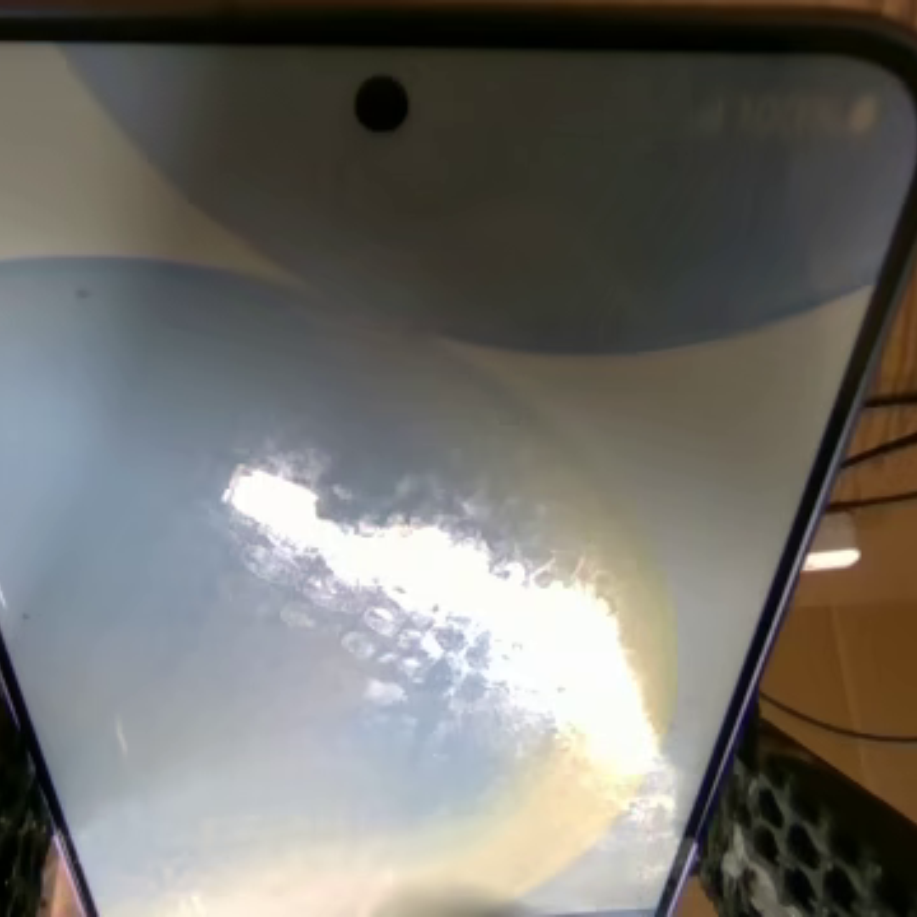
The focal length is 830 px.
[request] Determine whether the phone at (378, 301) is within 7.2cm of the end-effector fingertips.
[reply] yep
